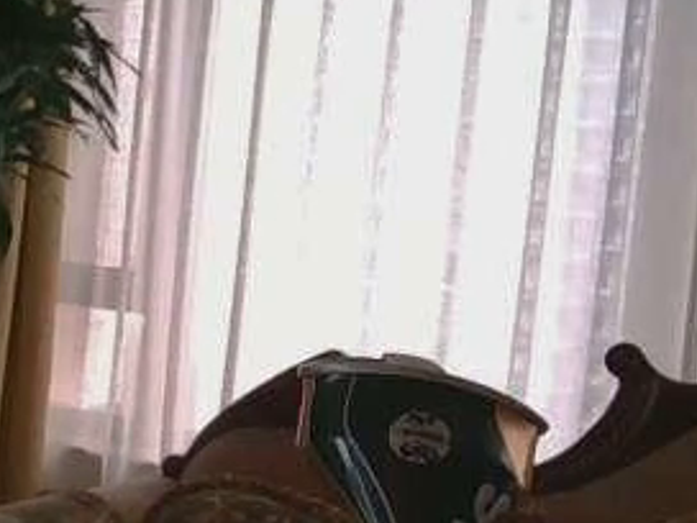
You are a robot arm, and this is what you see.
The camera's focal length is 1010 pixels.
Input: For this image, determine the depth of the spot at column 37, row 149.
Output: Roughly 7.3 feet from the viewpoint.
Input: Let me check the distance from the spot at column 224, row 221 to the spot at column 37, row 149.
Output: Around 1.8 feet.
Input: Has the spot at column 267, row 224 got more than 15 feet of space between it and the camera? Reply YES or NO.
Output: NO
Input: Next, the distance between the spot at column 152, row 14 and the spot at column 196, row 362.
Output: They're about 3.1 feet apart.
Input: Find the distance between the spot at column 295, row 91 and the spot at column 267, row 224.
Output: I get 1.1 feet.
